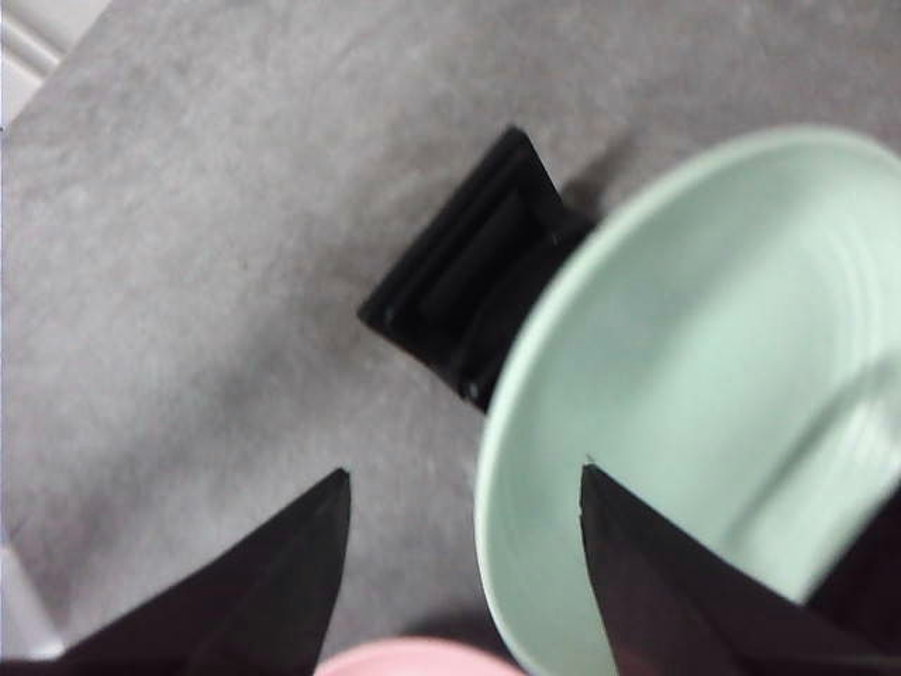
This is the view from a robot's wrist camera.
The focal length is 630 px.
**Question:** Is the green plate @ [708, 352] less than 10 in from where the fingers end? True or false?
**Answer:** true

